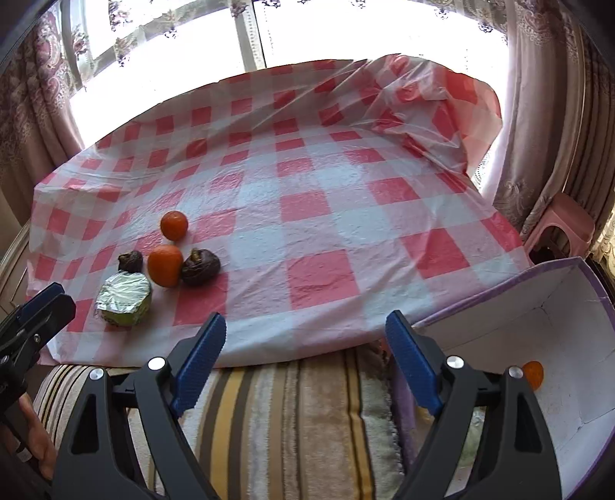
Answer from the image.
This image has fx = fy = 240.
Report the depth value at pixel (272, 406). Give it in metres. Depth: 0.134m.
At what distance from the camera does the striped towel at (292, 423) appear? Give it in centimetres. Roughly 12.3cm.
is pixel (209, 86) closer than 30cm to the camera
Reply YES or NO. NO.
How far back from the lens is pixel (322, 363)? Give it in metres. I'd estimate 0.166m.
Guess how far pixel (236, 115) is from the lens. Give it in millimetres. About 510mm from the camera.
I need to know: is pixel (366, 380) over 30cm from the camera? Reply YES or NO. NO.
